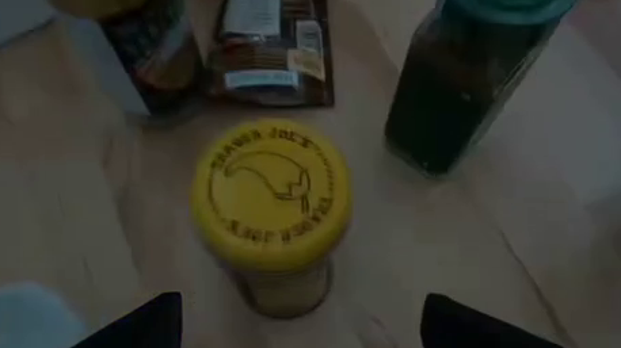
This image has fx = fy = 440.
**Question:** In OpenGL-style texture coordinates with v = 0 at the bottom of the image, which has the greater v, the lid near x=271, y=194 or the green-lidded jar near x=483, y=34?
**Answer:** the green-lidded jar

**Question:** Does hugging the left side of the frame give more or less clearance from the green-lidded jar than hugging the right side?
**Answer:** more

**Question:** Putting the green-lidded jar into the spot the lid currently occupies means moving it which way in the image, left or right?
**Answer:** left

